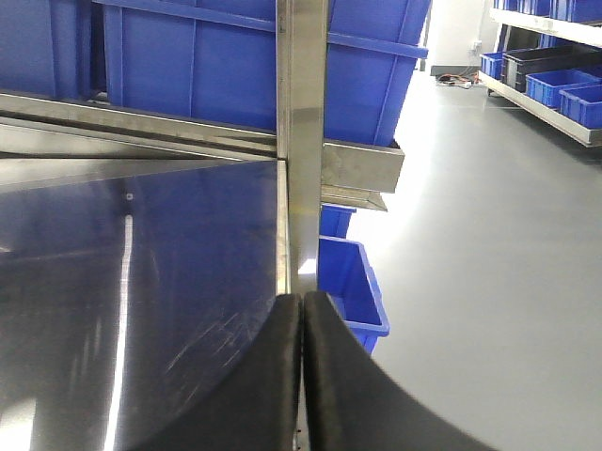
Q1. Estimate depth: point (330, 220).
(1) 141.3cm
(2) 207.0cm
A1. (1) 141.3cm

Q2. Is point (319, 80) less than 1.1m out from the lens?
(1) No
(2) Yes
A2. (2) Yes

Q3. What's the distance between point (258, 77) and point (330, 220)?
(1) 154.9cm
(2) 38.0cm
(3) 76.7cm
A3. (3) 76.7cm

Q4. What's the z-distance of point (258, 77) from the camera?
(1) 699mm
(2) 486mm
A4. (1) 699mm

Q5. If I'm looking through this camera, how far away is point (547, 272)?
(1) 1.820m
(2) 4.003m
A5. (1) 1.820m

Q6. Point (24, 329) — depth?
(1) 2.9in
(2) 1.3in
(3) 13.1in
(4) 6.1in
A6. (3) 13.1in

